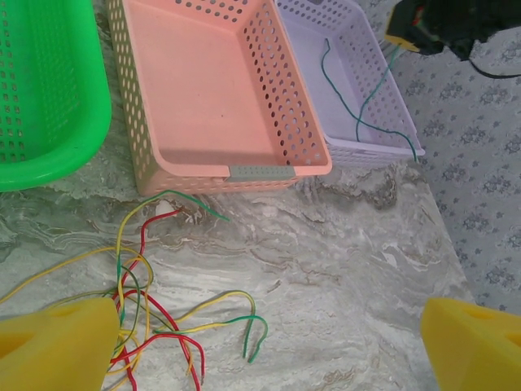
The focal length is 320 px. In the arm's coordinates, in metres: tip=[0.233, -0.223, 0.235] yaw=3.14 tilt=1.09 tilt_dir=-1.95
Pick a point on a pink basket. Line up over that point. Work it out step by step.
Pink basket: at (212, 98)
Spot straight below the gripper: (109, 354)
Gap right in the picture ~ 0.056 m
Gap up in the picture ~ 0.301 m
Picture right, in the arm's axes = (cos(yaw), sin(yaw)) = (cos(3.14), sin(3.14)) = (-1.000, 0.002)
Picture up, in the arm's axes = (-sin(yaw), cos(yaw)) = (-0.002, -1.000)
Move = gap right * picture right + gap up * picture up = 0.056 * (-1.000, 0.002) + 0.301 * (-0.002, -1.000) = (-0.057, -0.301) m
Target = tip + move = (0.233, -0.223) + (-0.057, -0.301) = (0.176, -0.524) m
Length of the move = sqrt((-0.057)**2 + (-0.301)**2) = 0.306 m
Lined up before moving (within 0.02 m)? 0.306 >= 0.02, so no
